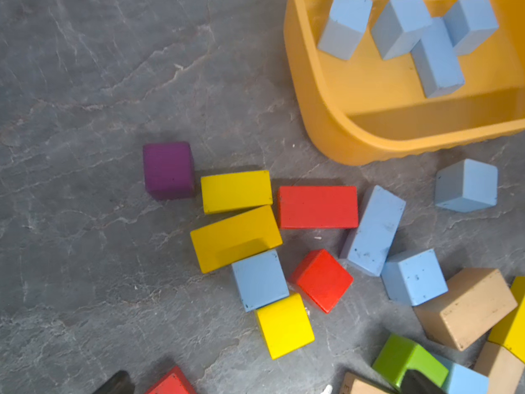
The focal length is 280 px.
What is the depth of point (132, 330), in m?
0.190
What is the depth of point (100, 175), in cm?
20.0
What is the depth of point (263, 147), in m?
0.222
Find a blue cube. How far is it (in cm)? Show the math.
Position in the image: (260, 279)
Endpoints: (237, 288), (283, 273)
Apparent span = sqrt((283 - 237)**2 + (288 - 273)**2) = 48 px
Physical span ~ 3.1 cm
Depth = focal length * physical span / apparent span = 280 * 3.1 / 48 = 18.1 cm
